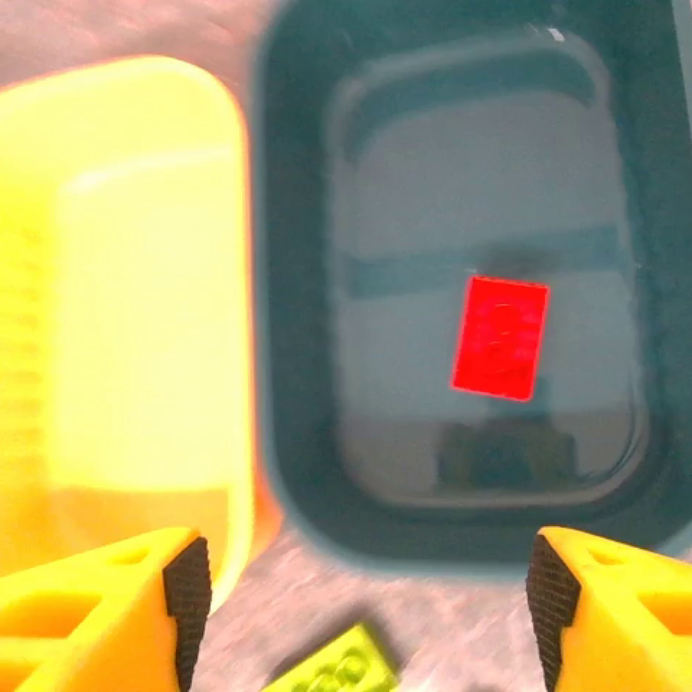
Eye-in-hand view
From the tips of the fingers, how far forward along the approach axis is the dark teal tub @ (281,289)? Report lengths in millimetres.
approximately 149 millimeters
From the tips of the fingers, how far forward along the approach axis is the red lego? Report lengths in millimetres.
approximately 142 millimeters
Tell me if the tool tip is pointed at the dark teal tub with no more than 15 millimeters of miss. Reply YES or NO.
NO
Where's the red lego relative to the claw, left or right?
right
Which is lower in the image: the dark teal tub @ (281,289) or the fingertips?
the fingertips
